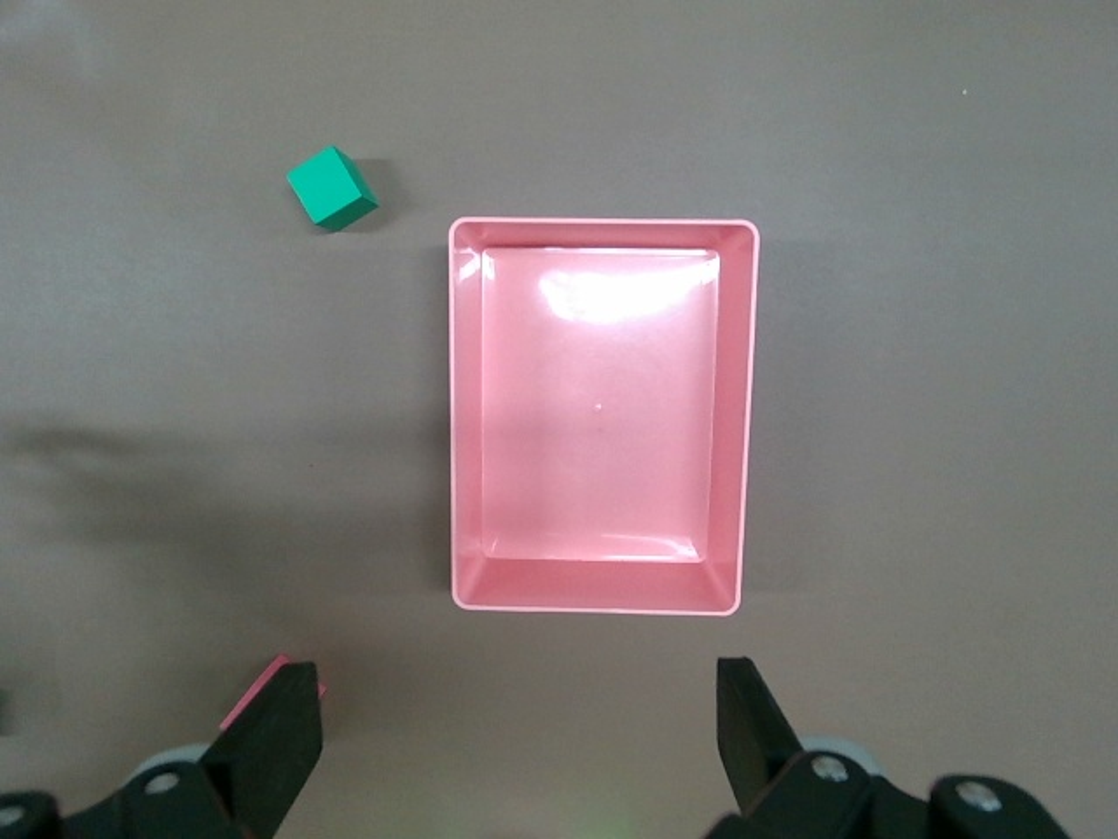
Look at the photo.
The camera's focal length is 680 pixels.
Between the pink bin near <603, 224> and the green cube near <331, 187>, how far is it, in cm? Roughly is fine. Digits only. 23
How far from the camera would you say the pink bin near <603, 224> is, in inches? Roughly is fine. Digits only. 21
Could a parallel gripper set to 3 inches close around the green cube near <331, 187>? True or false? True.
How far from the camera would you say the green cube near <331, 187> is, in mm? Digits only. 566
